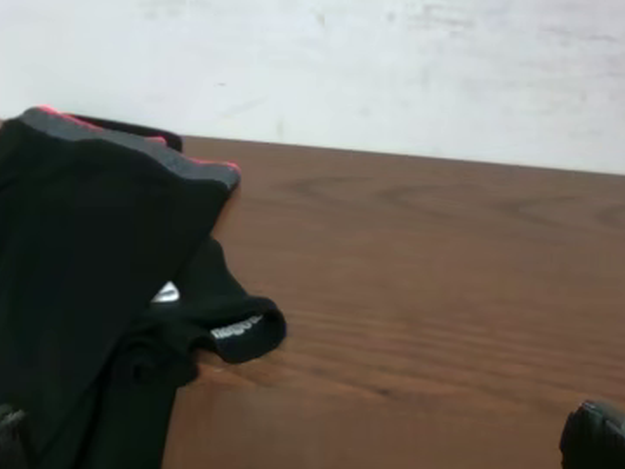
<question>Is the point at <485, 355> or the white wall located at <438, 25> the nearer one? Use a full sentence.</question>
<answer>Of the point at <485, 355> and the white wall located at <438, 25>, the shallower in depth is the point at <485, 355>.</answer>
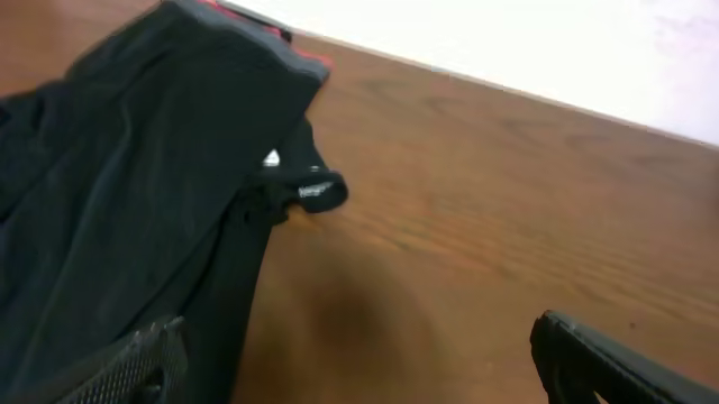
<question>Is the point at <334, 313> or the point at <572, 229> the nearer one? Use a full sentence.</question>
<answer>Of the point at <334, 313> and the point at <572, 229>, the shallower in depth is the point at <334, 313>.</answer>
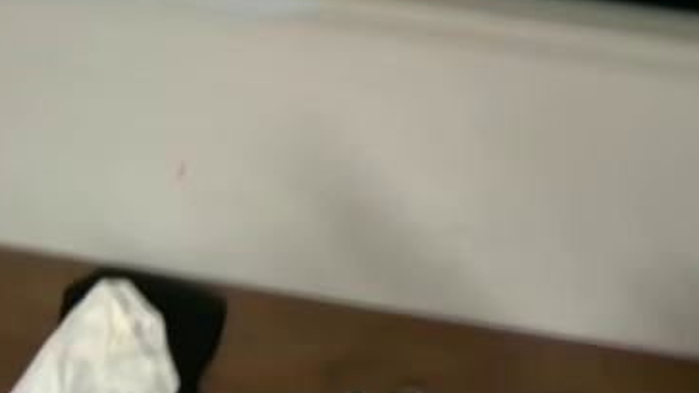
<question>Is the plain white wall located at <438, 158> or the point at <584, 6> the nearer one? Use a full sentence.</question>
<answer>Of the plain white wall located at <438, 158> and the point at <584, 6>, the shallower in depth is the point at <584, 6>.</answer>
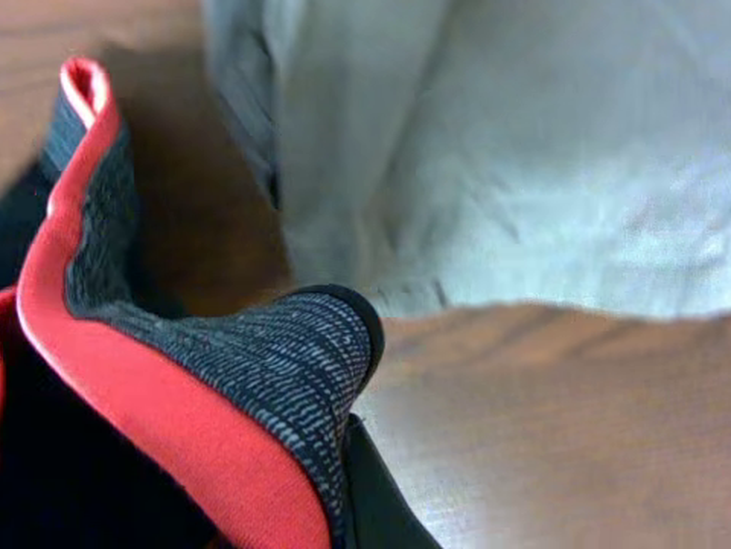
<question>Is the point at <408, 139> or the point at <625, 435> the nearer one? Use a full sentence.</question>
<answer>Of the point at <408, 139> and the point at <625, 435>, the shallower in depth is the point at <408, 139>.</answer>
